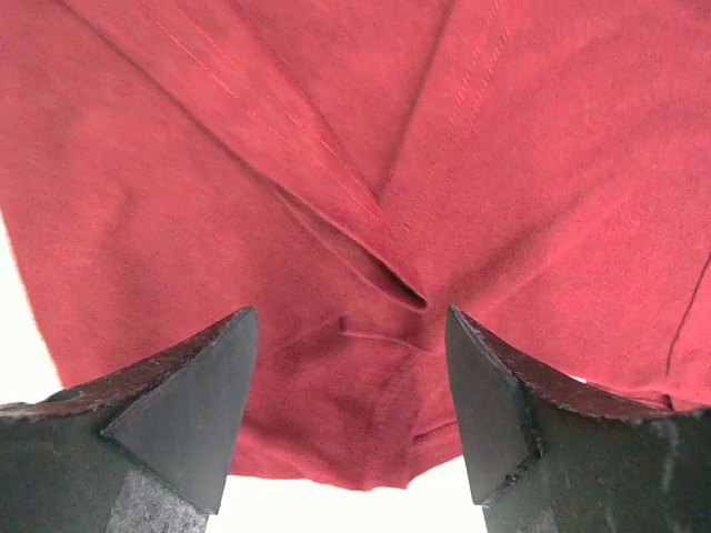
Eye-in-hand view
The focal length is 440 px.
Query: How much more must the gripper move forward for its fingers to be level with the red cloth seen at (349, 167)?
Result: 2.0 inches
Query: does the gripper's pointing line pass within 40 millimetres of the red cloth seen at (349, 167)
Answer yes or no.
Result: yes
